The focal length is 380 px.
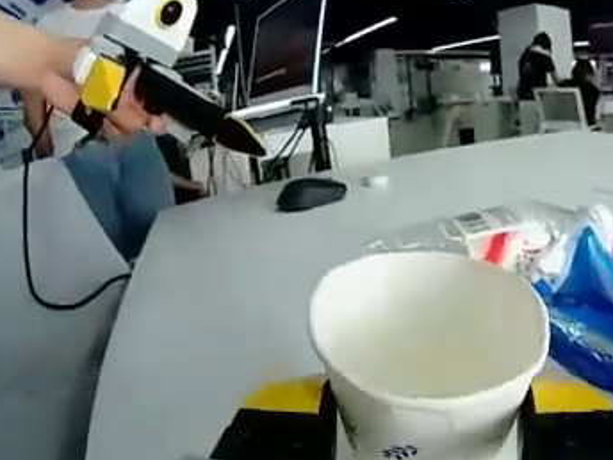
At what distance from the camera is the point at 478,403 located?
0.070 m

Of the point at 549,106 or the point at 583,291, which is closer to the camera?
the point at 583,291

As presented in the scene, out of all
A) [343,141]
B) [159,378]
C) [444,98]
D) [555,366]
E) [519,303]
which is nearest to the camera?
[519,303]

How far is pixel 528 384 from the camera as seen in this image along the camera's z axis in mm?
74

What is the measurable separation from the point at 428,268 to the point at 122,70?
0.615 feet

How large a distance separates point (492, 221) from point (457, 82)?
526.2 cm

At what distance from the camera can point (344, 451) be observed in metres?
0.143

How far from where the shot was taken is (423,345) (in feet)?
0.378

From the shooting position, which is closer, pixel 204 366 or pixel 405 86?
pixel 204 366

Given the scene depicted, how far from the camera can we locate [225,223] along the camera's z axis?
512 millimetres

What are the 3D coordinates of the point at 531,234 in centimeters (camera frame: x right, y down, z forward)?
(12.7, 0.3, 18.6)

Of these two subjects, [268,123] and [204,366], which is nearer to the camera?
[204,366]

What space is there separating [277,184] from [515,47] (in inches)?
205.81

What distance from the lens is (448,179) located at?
54.2 cm

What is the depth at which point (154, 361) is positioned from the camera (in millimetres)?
234

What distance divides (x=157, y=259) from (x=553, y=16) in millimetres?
5758

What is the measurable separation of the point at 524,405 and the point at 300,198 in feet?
1.428

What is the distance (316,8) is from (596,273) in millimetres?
636

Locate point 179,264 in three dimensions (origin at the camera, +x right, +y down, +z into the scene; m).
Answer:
(-0.143, 0.038, 0.398)

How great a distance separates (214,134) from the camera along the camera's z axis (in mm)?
295

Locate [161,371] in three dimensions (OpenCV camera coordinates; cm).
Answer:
(-10.0, 9.0, 22.1)

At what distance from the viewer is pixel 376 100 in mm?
4968

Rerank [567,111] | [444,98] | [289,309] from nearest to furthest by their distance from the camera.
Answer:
[289,309] → [567,111] → [444,98]
